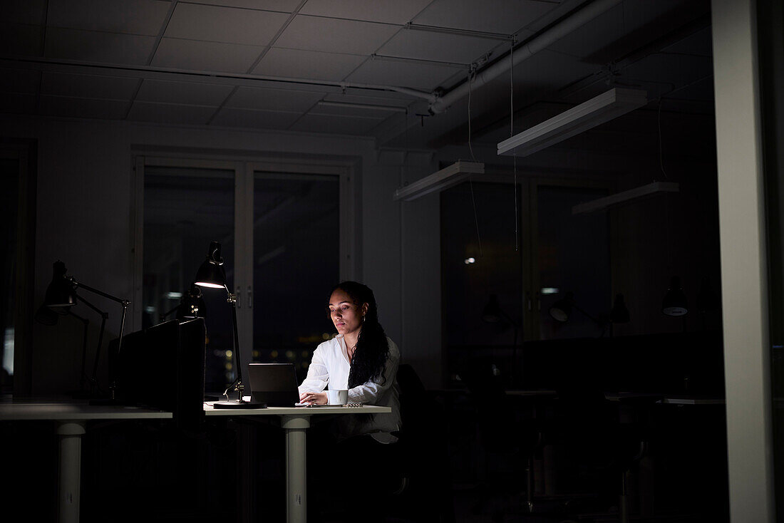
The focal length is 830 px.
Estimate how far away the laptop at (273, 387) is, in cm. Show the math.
Edge pixels: (248, 384), (298, 384)
Actual span ≈ 22.7 cm
Span in pixels = 298 − 248 = 50 px
Depth = focal length × actual span / span in pixels = 830 × 22.7 / 50 = 376.8 cm
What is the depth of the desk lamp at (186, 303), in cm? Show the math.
Edge pixels: (161, 315), (206, 315)
Actual span ≈ 30.2 cm
Span in pixels = 206 − 161 = 45 px
Depth = focal length × actual span / span in pixels = 830 × 30.2 / 45 = 557.0 cm
